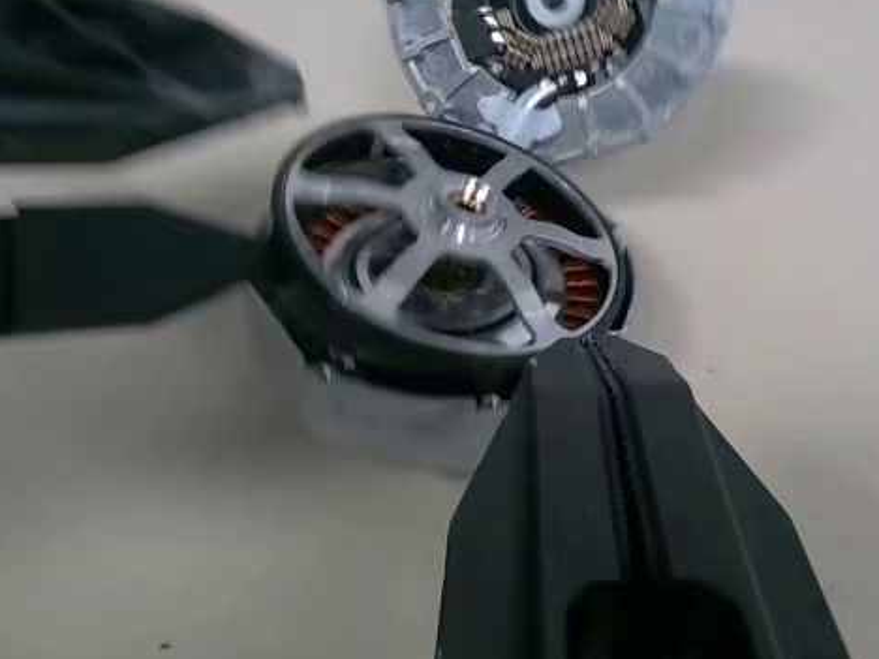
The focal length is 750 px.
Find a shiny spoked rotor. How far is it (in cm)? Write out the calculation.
Pixel: (442, 237)
Edge pixels: (288, 163), (617, 319)
Apparent size = sqrt((617 - 288)^2 + (319 - 163)^2) = 364 px
Physical size: about 8.7 cm
Depth = focal length * physical size / apparent size = 750 * 8.7 / 364 = 17.9 cm
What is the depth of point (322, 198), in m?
0.177
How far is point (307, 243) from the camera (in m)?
0.166
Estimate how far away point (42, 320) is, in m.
0.148
